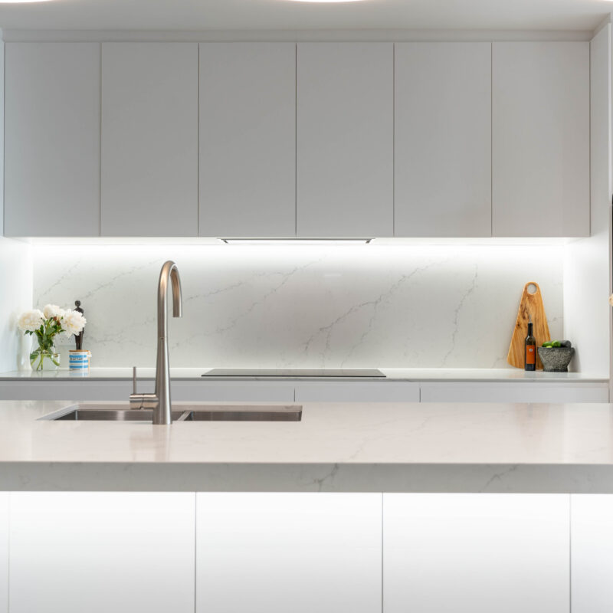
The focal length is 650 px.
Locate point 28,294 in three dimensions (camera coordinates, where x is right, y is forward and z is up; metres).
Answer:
(-1.58, 3.69, 0.07)

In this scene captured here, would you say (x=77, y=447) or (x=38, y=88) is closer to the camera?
(x=77, y=447)

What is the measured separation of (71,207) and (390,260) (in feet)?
5.69

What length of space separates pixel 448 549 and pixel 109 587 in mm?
721

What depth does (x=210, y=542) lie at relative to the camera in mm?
1378

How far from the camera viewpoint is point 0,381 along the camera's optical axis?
122 inches

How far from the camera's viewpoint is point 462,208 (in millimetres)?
3232

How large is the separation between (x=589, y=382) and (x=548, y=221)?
81cm

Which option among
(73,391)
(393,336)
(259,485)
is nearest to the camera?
(259,485)

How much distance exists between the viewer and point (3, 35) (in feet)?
10.8

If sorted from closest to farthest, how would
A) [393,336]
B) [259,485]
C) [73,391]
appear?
[259,485]
[73,391]
[393,336]

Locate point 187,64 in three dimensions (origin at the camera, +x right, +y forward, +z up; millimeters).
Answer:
(-597, 3250, 1211)

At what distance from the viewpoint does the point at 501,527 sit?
1.37m

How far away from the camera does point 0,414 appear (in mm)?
1761

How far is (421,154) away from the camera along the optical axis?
3.24 meters

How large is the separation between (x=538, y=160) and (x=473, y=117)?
0.39 m

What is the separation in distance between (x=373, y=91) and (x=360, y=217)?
0.64m

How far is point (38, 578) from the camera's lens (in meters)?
1.38

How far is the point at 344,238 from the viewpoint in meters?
3.28

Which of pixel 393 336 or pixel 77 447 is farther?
pixel 393 336

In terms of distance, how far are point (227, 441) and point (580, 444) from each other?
740 millimetres

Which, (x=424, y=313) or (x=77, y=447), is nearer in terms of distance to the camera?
(x=77, y=447)

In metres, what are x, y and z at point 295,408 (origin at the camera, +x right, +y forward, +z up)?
(-0.03, 1.95, -0.31)
